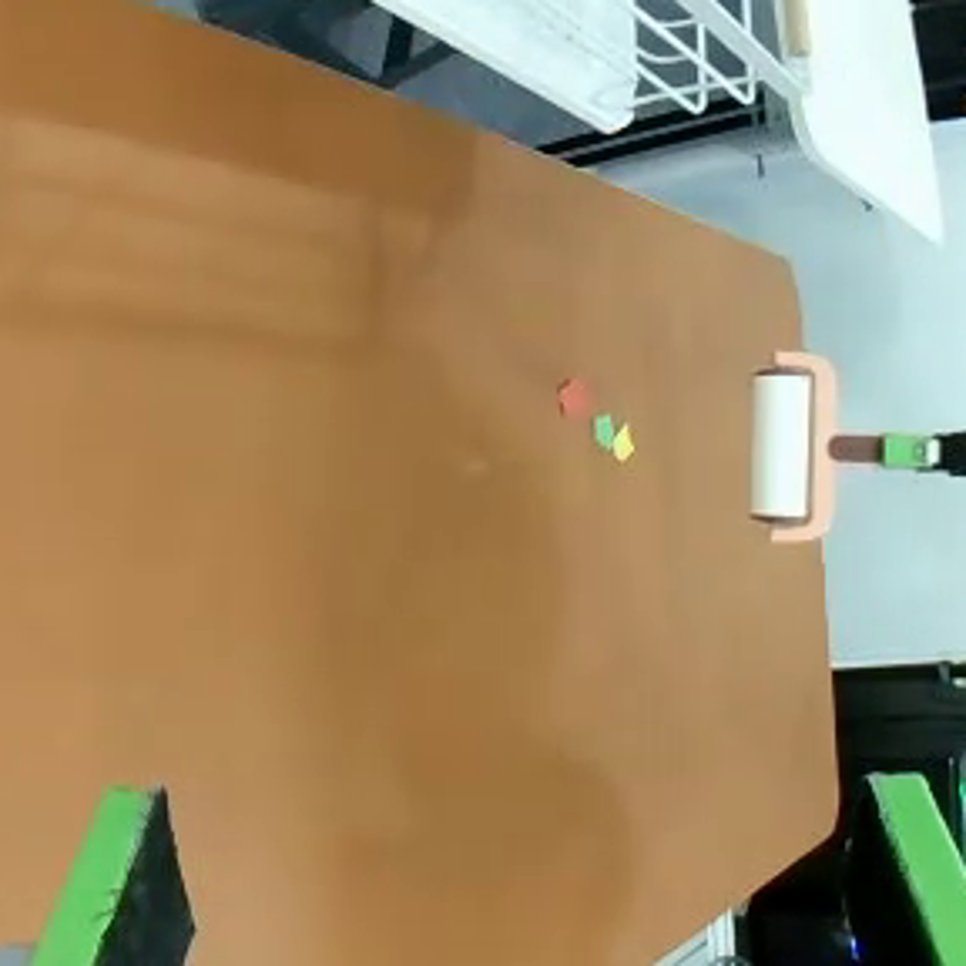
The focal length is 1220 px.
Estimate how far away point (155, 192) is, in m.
0.542
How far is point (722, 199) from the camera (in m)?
2.102
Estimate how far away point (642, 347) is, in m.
0.935
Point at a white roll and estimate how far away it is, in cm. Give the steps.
Location: (783, 397)
Edges: (783, 373), (783, 521)
Span in the image = 521 - 373 = 148 px
Real span ≈ 10.5 cm
Depth = focal length * real span / span in the image = 1220 * 10.5 / 148 = 86.6 cm
